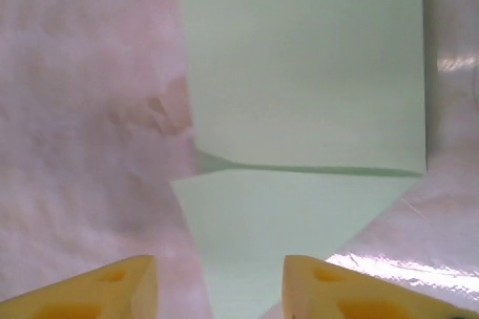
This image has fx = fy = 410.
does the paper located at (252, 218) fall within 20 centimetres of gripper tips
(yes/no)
Yes
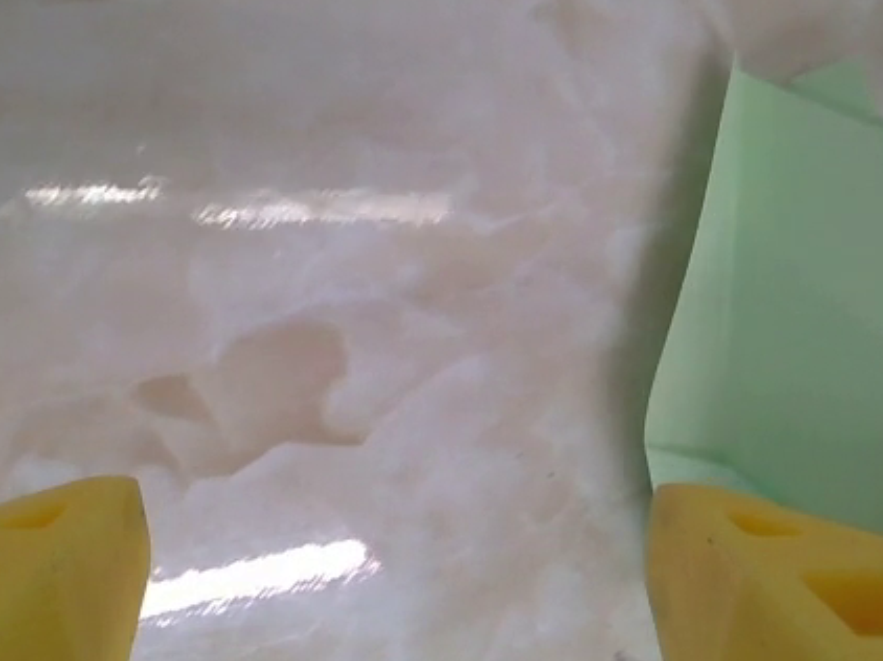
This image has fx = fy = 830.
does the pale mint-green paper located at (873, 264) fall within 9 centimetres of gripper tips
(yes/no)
No
